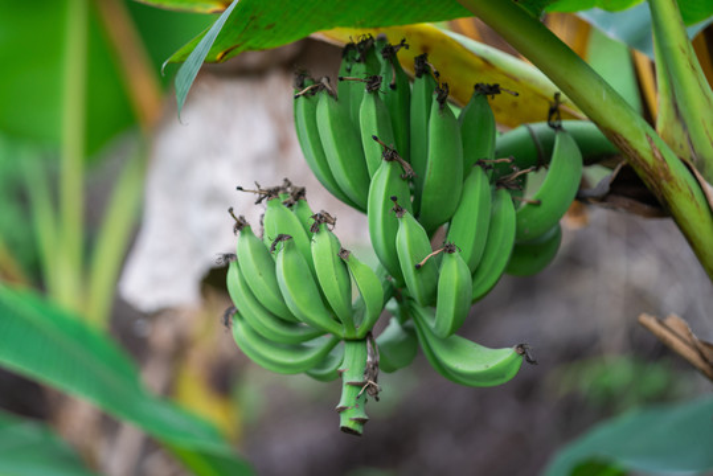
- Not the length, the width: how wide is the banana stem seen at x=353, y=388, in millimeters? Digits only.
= 28
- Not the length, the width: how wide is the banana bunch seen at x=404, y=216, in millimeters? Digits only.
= 311
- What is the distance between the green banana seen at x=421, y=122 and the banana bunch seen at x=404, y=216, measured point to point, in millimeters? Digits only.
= 117
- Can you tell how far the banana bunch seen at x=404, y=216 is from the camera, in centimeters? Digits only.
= 85.4
